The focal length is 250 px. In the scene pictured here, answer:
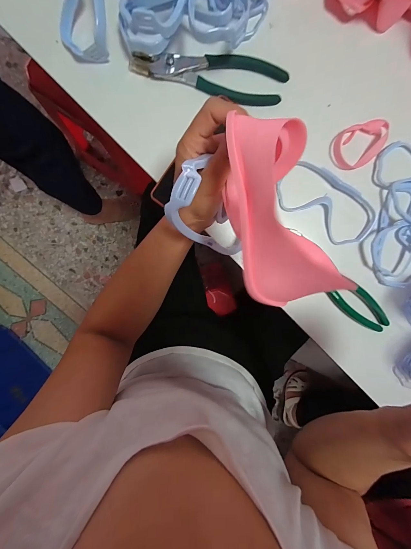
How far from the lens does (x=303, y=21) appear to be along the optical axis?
33.7 centimetres

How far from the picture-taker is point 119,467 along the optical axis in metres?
0.18

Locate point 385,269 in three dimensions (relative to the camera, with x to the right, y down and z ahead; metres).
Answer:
(0.254, -0.008, 0.351)

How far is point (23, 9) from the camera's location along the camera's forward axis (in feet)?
1.03

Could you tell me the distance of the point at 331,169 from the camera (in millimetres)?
344

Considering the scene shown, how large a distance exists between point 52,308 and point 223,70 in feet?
3.83

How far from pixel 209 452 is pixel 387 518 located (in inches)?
32.87

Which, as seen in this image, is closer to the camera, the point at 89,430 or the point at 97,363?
the point at 89,430

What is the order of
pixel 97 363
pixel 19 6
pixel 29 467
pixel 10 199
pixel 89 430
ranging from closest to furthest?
pixel 29 467, pixel 89 430, pixel 97 363, pixel 19 6, pixel 10 199

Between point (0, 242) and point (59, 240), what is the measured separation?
0.26 meters

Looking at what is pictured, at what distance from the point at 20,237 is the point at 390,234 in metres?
1.34

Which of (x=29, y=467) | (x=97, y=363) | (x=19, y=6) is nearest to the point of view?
(x=29, y=467)

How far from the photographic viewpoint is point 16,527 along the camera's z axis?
13.8 centimetres

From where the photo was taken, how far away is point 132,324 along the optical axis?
33.0 cm

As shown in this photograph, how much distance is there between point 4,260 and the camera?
1109mm

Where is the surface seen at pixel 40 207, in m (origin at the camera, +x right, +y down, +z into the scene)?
(-0.727, -0.296, 1.096)

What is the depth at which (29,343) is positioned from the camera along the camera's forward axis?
113.1 cm

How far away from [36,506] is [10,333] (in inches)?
48.14

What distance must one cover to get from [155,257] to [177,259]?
0.092 ft

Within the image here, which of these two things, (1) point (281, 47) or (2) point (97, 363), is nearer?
(2) point (97, 363)

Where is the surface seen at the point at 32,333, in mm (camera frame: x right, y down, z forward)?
(-784, 265, 1127)

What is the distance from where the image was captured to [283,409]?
113.0 cm

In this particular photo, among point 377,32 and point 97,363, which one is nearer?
point 97,363
